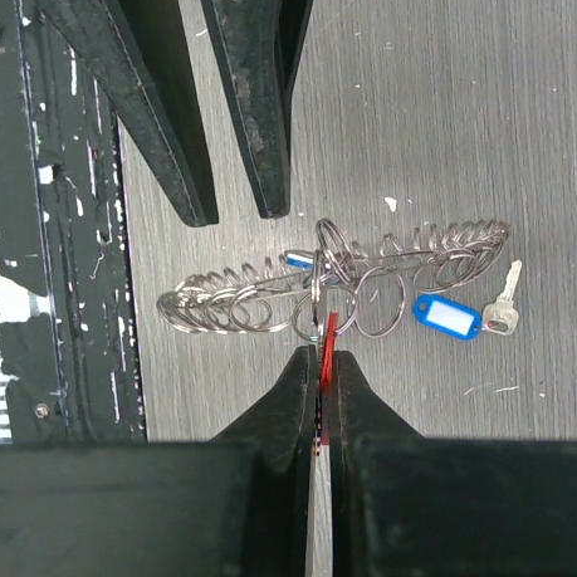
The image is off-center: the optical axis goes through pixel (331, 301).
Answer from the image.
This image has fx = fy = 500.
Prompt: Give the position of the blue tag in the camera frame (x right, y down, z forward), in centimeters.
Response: [8.0, 1.1, 34.4]

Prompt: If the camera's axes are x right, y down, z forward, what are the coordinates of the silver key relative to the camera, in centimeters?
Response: [12.1, 0.1, 34.3]

